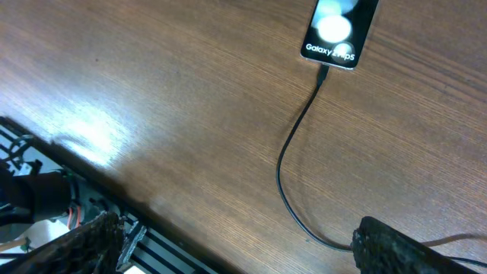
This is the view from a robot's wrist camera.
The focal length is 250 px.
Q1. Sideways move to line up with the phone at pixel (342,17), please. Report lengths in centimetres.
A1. right by 12

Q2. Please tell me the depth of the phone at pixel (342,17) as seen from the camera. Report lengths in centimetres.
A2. 30

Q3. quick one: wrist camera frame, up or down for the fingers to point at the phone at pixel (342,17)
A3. up

